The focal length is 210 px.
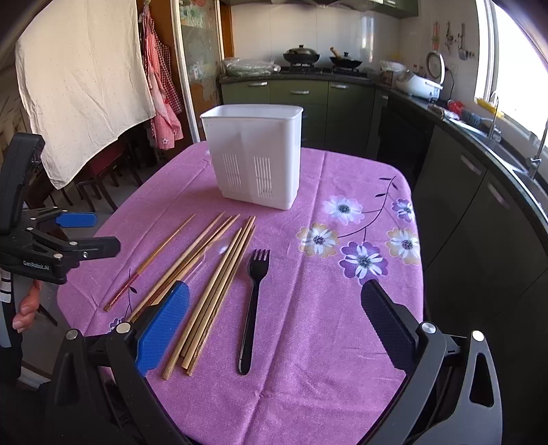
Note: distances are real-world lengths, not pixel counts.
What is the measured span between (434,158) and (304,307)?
3.222 ft

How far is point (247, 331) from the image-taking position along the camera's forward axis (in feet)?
0.71

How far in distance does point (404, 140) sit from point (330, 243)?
111.5 centimetres

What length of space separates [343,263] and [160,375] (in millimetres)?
274

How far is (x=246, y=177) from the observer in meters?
0.32

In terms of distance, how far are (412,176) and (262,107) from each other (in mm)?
1027

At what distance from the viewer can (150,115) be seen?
98.5 cm

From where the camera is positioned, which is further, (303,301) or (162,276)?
(162,276)

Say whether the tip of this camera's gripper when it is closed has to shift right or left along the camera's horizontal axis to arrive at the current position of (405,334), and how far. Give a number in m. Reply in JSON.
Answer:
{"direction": "right", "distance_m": 0.051}

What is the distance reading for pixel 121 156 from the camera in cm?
145.8

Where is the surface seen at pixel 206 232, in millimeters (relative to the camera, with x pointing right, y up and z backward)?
(-103, -11, -321)

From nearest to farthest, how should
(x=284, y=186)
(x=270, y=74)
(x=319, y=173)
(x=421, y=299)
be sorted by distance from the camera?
1. (x=421, y=299)
2. (x=284, y=186)
3. (x=319, y=173)
4. (x=270, y=74)

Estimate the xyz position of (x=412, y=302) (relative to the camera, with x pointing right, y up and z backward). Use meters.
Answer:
(0.183, -0.100, -0.218)

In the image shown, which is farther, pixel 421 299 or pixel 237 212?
pixel 237 212

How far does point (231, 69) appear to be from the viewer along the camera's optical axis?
137.3 centimetres

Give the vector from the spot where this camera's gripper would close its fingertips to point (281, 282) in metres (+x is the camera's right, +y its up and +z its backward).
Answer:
(0.010, -0.035, -0.128)

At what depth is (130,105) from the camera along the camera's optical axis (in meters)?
0.89

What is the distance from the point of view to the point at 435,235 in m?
0.78

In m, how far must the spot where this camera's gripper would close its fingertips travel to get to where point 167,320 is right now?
0.07

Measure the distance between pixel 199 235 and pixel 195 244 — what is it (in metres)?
0.02

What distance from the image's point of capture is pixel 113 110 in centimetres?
77.4

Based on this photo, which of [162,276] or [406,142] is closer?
[162,276]

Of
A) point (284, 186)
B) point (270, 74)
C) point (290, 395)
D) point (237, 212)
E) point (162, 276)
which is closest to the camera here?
point (290, 395)

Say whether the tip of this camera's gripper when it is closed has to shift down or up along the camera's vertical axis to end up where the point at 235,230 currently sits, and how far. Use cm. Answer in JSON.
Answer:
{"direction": "up", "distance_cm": 3.0}

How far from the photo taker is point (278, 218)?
0.34 meters

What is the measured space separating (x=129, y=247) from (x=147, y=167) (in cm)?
216.3

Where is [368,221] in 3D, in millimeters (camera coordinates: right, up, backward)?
(157, 6, -321)
